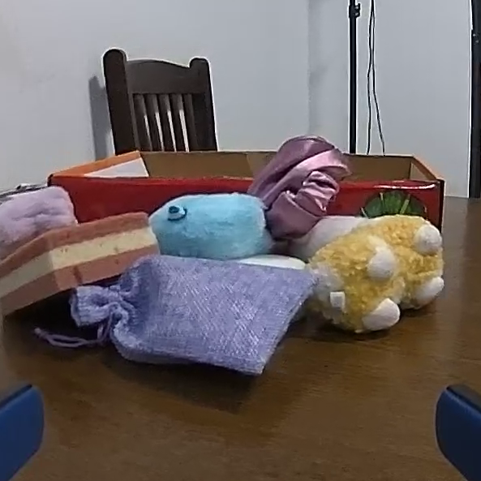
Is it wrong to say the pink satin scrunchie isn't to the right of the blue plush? yes
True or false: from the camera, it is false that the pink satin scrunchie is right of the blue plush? false
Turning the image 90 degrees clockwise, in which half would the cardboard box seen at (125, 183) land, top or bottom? top
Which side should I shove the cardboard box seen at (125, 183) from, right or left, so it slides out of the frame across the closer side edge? right
